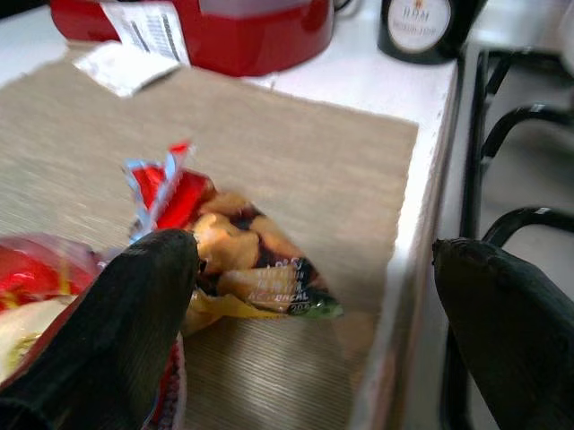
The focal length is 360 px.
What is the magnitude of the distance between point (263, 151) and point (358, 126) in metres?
0.073

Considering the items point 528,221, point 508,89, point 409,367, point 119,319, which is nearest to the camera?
point 119,319

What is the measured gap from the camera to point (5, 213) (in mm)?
184

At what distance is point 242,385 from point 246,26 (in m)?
0.252

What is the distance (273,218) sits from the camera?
0.617ft

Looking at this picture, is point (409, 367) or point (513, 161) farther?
point (513, 161)

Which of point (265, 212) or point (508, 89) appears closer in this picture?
point (265, 212)

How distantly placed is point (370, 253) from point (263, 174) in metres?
0.078

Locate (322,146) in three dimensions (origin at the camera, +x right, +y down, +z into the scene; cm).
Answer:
(2.3, -4.1, 23.5)

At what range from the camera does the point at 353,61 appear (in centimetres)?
33.3

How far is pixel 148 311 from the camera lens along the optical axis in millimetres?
69

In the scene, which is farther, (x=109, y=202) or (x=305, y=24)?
(x=305, y=24)

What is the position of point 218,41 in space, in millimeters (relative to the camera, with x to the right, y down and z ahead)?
(-53, -130, 281)

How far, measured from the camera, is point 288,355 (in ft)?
0.450

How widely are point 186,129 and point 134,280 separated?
19.1cm

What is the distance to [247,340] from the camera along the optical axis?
14.0cm

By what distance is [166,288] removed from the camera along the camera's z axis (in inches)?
3.12

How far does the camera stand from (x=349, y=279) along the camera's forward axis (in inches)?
6.45

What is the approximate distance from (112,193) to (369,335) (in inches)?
5.91

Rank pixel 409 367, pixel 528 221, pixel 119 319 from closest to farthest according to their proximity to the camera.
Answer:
pixel 119 319 → pixel 409 367 → pixel 528 221

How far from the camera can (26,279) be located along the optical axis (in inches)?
4.33

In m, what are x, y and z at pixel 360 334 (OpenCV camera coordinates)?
(0.029, 0.050, 0.145)

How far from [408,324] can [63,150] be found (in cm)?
21.7
